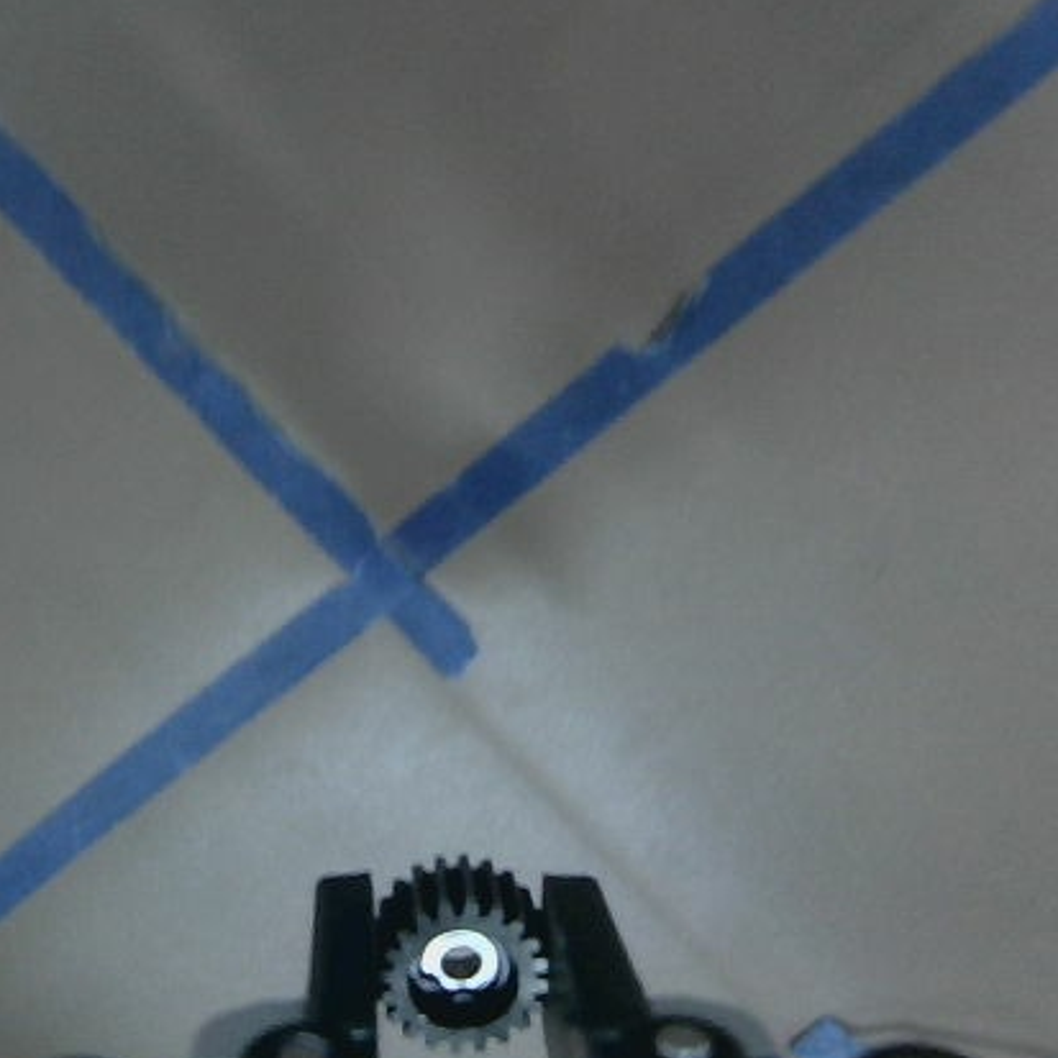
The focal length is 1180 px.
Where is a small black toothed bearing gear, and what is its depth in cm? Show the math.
Location: (462, 969)
Opposite edges: (456, 860), (469, 1047)
Size in pixels = √((469 − 456)² + (1047 − 860)²) = 187 px
Real size ≈ 2.2 cm
Distance from the camera = focal length × real size / size in pixels = 1180 × 2.2 / 187 = 13.9 cm
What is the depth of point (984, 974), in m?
0.212
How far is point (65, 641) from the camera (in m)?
0.194
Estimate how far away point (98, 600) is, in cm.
19.2
